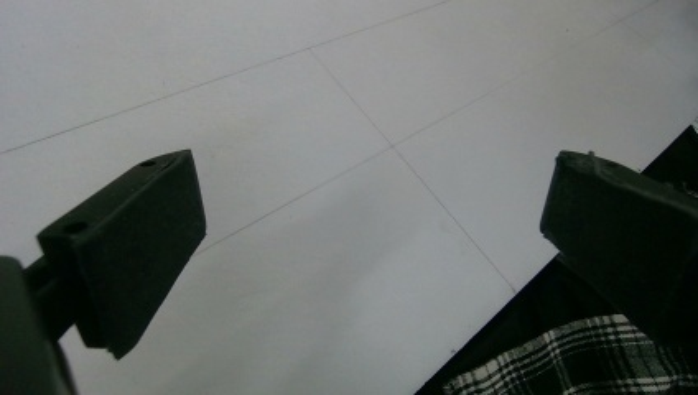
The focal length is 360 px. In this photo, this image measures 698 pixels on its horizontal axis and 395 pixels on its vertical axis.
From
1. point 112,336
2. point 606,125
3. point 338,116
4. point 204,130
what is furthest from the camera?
point 606,125

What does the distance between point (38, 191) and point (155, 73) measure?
0.089m

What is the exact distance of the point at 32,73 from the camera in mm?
193

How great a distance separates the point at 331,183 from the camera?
0.655 feet

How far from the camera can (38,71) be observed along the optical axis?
194mm

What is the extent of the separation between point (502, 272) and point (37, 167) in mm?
242

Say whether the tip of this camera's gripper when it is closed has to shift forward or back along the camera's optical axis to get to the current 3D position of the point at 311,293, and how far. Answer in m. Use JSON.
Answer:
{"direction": "forward", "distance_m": 0.062}

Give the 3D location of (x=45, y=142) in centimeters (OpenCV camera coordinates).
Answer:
(-15.2, -2.8, 17.7)

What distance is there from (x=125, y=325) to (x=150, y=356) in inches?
3.83

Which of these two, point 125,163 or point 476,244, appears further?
point 476,244

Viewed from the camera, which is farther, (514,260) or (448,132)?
(448,132)

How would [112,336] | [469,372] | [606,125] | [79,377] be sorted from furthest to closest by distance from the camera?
1. [606,125]
2. [469,372]
3. [79,377]
4. [112,336]

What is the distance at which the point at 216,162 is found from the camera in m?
0.191

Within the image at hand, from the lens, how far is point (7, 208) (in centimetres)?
15.9

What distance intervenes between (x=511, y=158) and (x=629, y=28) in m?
0.240

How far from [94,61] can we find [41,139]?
0.186 ft

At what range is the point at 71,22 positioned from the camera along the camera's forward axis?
0.702 feet

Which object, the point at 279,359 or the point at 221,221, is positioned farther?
the point at 221,221

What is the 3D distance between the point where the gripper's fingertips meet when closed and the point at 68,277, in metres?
0.073

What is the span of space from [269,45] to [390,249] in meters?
0.158

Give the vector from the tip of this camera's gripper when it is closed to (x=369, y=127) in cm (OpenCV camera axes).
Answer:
(0.8, -3.9, 11.6)

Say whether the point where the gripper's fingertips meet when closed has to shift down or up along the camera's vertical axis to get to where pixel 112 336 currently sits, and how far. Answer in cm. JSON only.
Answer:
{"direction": "down", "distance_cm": 2.9}

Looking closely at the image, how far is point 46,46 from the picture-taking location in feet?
0.664

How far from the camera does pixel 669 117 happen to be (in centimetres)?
29.1

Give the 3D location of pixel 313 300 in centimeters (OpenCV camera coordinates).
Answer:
(-1.7, 4.8, 16.8)

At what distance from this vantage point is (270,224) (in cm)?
18.1

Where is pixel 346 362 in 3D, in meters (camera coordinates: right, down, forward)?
(-0.001, 0.073, 0.159)
